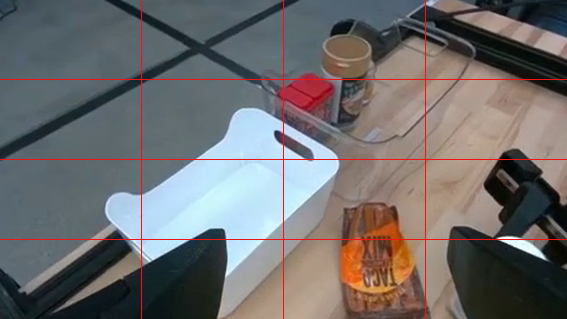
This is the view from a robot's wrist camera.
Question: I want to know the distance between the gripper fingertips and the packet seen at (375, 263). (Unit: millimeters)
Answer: Around 318 millimetres, I'd say.

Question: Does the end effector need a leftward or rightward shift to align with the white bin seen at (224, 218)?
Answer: The white bin seen at (224, 218)? left.

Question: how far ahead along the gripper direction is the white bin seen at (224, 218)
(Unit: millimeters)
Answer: I'd say 308 millimetres.

